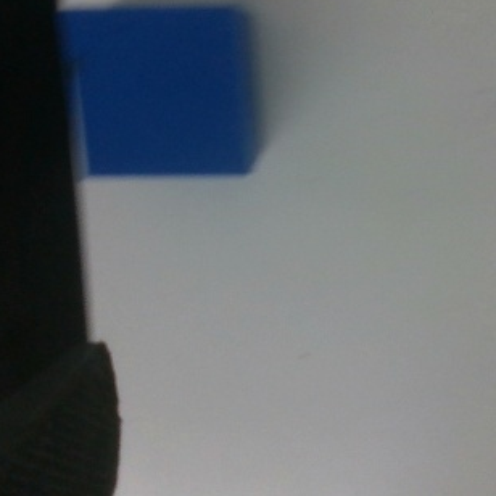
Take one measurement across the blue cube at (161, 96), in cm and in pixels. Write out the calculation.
Real size ≈ 4.7 cm
Edge pixels: (159, 7), (163, 176)
Size in the image = √((163 − 159)² + (176 − 7)²) = 169 px
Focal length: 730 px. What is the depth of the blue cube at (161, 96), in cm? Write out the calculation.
Depth = focal length × real size ÷ size in the image = 730 × 4.7 ÷ 169 = 20.3 cm
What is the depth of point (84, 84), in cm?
20.6
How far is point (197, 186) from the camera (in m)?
0.274
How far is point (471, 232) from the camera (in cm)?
27.3
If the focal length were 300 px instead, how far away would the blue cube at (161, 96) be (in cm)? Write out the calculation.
Depth = focal length × real size ÷ size in the image = 300 × 4.7 ÷ 169 = 8.3 cm
